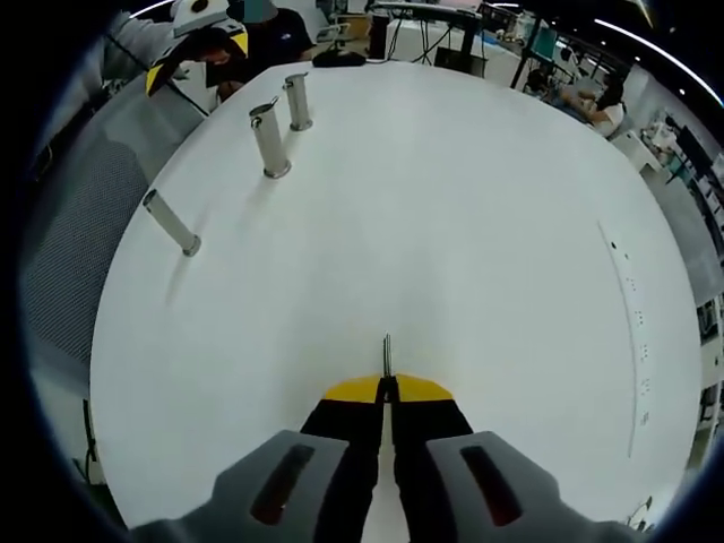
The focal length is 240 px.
In camera coordinates, the cotter pin at pixel (386, 351) has a depth of 12.9 cm.
In camera coordinates, pixel (350, 278) has a depth of 14.8 cm.
In camera coordinates, pixel (267, 191) has a depth of 17.8 cm.
In camera coordinates, pixel (216, 276) has a depth of 14.2 cm.
In camera coordinates, pixel (329, 120) has a depth of 23.3 cm.
In camera coordinates, pixel (240, 327) has a depth of 12.9 cm.
From the look of it, pixel (358, 165) is 19.6 cm from the camera.
